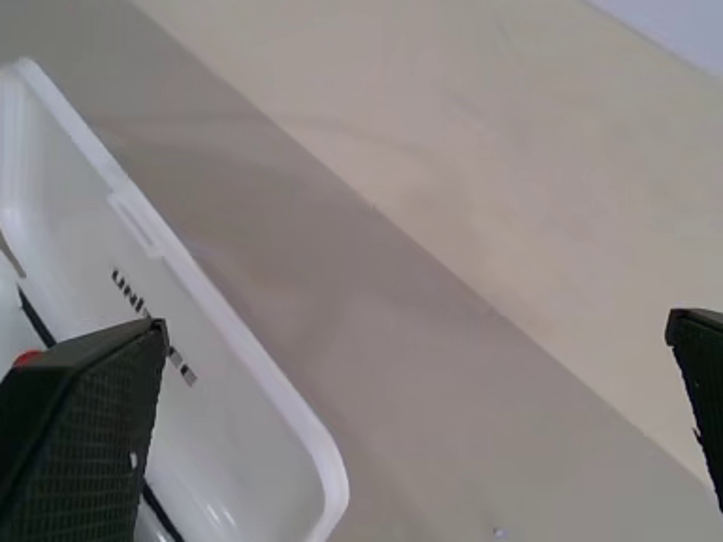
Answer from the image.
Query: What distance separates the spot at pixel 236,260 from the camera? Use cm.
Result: 34.6 centimeters
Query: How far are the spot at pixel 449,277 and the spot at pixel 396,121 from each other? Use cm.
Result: 12.5 centimeters
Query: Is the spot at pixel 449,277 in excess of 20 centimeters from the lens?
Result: yes
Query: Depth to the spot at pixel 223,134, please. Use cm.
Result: 40.7 centimeters
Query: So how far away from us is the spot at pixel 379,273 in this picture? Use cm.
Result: 36.4 centimeters
